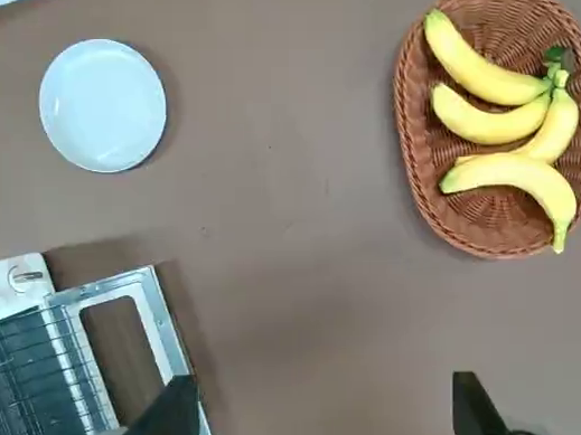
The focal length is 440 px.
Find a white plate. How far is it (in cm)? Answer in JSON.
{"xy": [102, 105], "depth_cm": 62.2}
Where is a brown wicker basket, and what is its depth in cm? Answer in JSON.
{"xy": [496, 216], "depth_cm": 59.7}
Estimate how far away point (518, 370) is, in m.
0.634
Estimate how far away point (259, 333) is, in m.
0.652
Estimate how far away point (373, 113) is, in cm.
60.8
